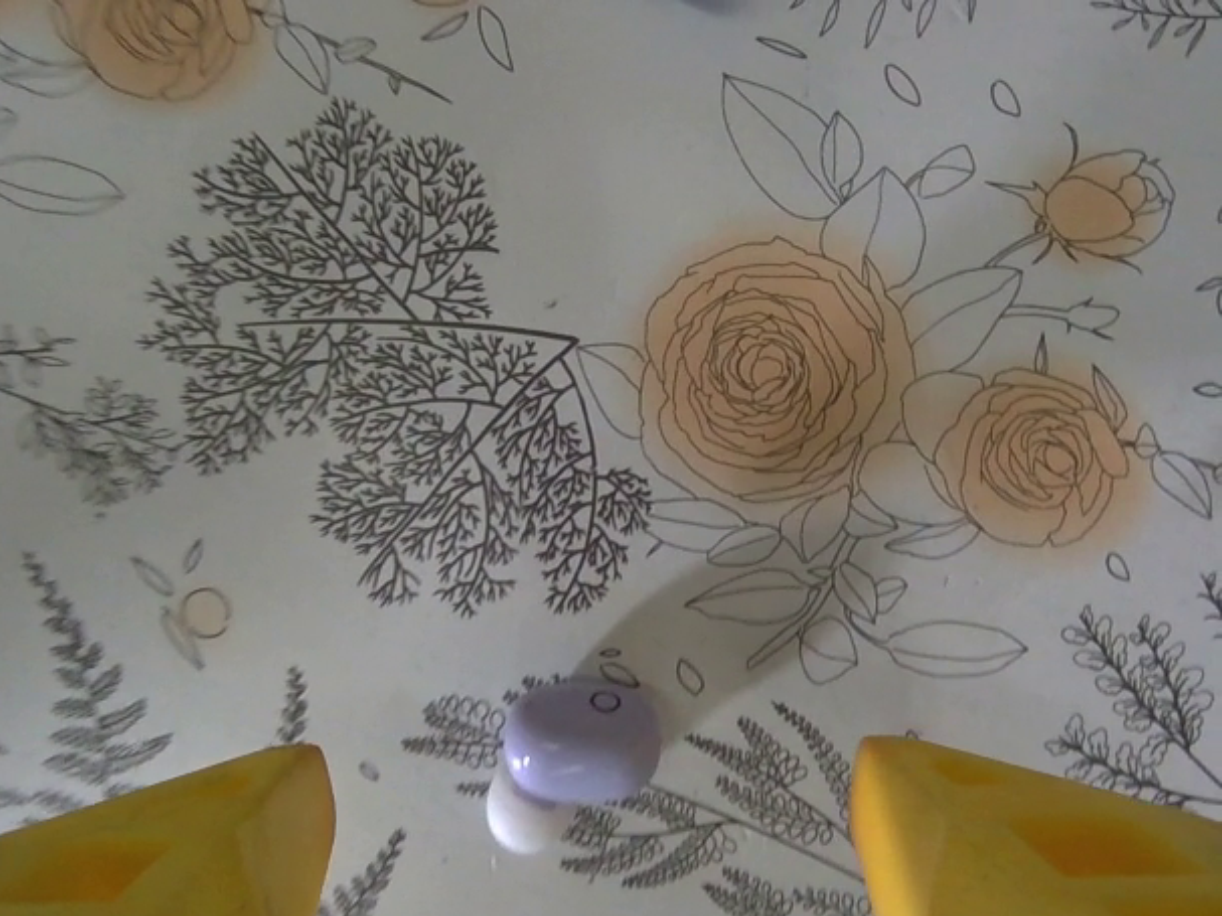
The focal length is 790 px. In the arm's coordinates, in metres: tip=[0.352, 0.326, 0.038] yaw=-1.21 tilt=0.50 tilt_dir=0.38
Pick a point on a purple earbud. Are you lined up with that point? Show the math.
Purple earbud: at (578, 743)
Where the gripper would land: (593, 761)
Offset right in the image ≈ -0.002 m
Offset up in the image ≈ 0.003 m
Image right, in the arm's axes = (cos(yaw), sin(yaw)) = (cos(-1.21), sin(-1.21)) = (0.353, -0.936)
Image up, in the arm's axes = (-sin(yaw), cos(yaw)) = (0.936, 0.353)
Move = offset right * image right + offset up * image up = -0.002 * (0.353, -0.936) + 0.003 * (0.936, 0.353) = (0.002, 0.003) m
Goal = tip + move = (0.352, 0.326) + (0.002, 0.003) = (0.354, 0.329) m
Length of the move = sqrt(0.002^2 + 0.003^2) = 0.004 m
Lined up (within 0.02 m)? 0.004 < 0.02, so yes
